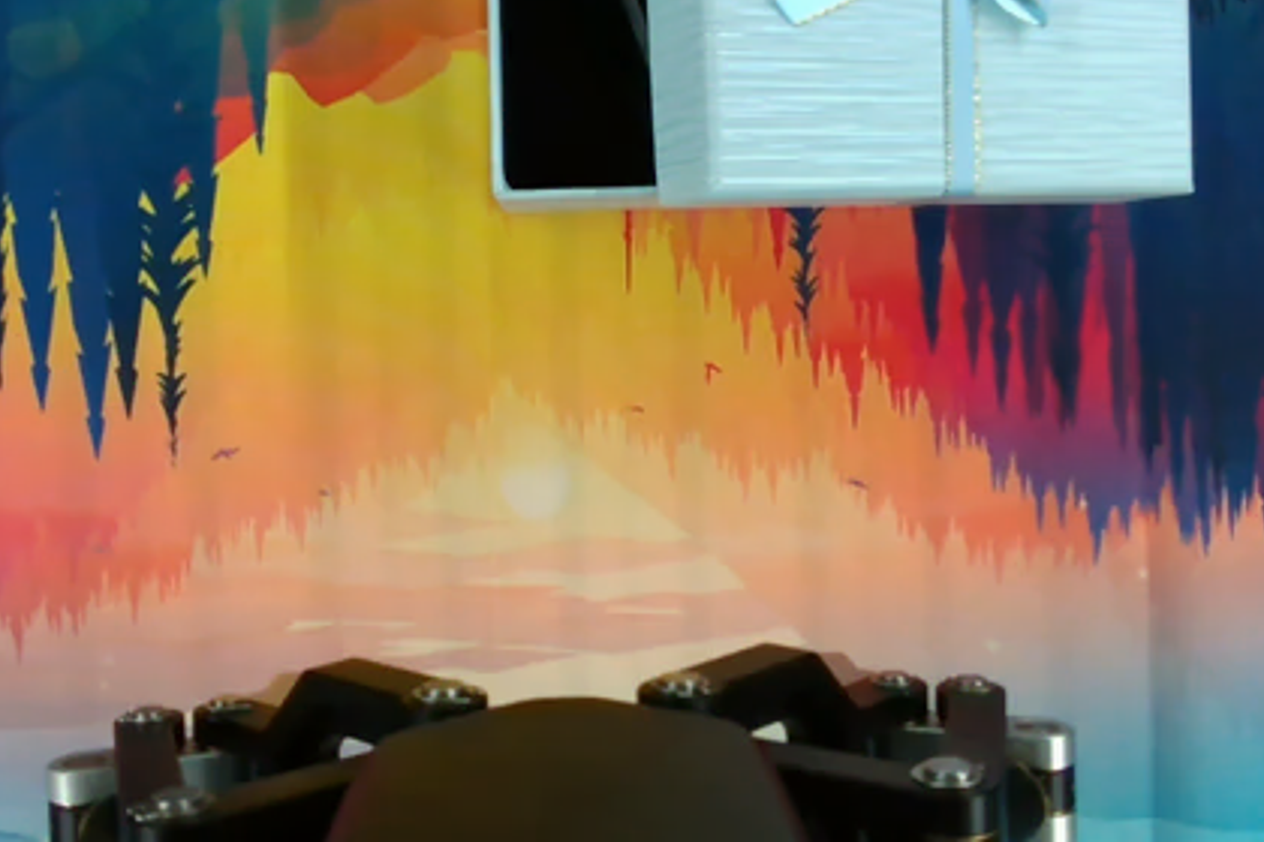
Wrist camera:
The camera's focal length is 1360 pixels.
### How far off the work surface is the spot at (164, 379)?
0 millimeters.

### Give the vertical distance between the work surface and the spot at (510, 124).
58 millimeters.

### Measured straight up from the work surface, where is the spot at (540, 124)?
58 millimeters.

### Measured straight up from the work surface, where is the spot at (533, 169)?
60 millimeters.

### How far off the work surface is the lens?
445 millimeters.

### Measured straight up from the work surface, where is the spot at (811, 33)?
92 millimeters.

